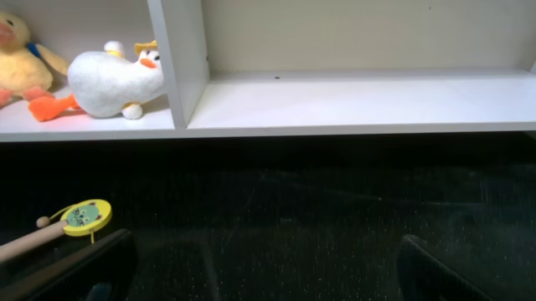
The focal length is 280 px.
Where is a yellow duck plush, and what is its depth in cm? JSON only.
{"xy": [25, 72], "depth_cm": 38.1}
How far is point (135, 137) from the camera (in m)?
0.31
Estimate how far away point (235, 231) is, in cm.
29.4
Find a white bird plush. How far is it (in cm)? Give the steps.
Pixel: (114, 84)
Edges: (96, 52), (97, 116)
Size in the image = sqrt((97 - 96)**2 + (116 - 52)**2) = 64 px
True size ~ 7.4 cm
Distance = focal length * true size / size in the image = 280 * 7.4 / 64 = 32.4 cm
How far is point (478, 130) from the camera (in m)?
0.32
